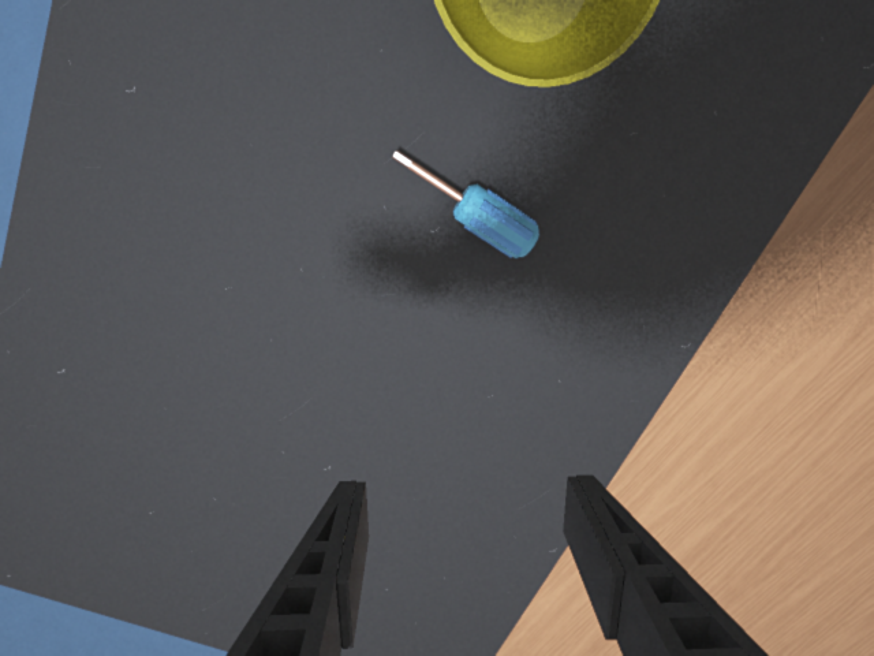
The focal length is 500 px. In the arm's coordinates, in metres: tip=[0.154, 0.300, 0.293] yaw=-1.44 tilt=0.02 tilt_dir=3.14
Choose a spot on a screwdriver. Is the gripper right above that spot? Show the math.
Screwdriver: at (485, 213)
Where the gripper would land: (440, 299)
Error right in the image ≈ 0.023 m
Error up in the image ≈ 0.054 m
Image right, in the arm's axes = (cos(yaw), sin(yaw)) = (cos(-1.44), sin(-1.44)) = (0.130, -0.991)
Image up, in the arm's axes = (-sin(yaw), cos(yaw)) = (0.991, 0.130)
Move = error right × image right + error up × image up = 0.023 × (0.130, -0.991) + 0.054 × (0.991, 0.130) = (0.057, -0.016) m
New position = tip + move = (0.154, 0.300) + (0.057, -0.016) = (0.211, 0.284) m
Length of the move = √(0.057² + (-0.016)²) = 0.059 m
Lined up (within 0.02 m)? 0.059 ≥ 0.02, so no
